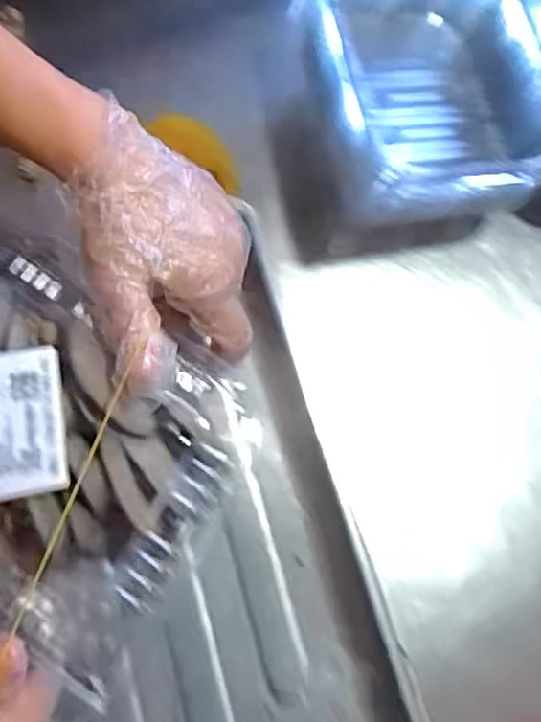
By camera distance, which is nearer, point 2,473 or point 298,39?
point 2,473

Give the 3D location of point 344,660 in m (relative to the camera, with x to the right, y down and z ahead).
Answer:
(0.036, 0.144, 0.407)

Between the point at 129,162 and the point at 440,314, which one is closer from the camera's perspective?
the point at 129,162

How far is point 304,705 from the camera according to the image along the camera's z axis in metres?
0.399

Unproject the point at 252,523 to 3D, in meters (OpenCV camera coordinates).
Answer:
(-0.011, 0.079, 0.397)

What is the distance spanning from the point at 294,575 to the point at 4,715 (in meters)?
0.151

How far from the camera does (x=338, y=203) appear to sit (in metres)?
0.557

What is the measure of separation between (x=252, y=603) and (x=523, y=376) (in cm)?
27.4

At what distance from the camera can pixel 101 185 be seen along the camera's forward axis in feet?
1.086

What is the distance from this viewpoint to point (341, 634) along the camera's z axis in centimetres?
40.9

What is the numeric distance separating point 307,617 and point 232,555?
4.9 centimetres

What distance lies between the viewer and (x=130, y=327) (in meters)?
0.322

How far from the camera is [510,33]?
0.501 metres

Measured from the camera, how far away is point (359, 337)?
0.548 m

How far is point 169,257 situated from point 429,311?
0.268 meters

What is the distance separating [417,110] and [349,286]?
142 mm

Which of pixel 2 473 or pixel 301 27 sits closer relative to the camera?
pixel 2 473

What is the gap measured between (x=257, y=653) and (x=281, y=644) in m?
0.013

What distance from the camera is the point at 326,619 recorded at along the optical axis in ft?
1.341

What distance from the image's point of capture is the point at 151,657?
39.9 cm

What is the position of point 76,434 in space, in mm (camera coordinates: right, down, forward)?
(-90, 31, 338)
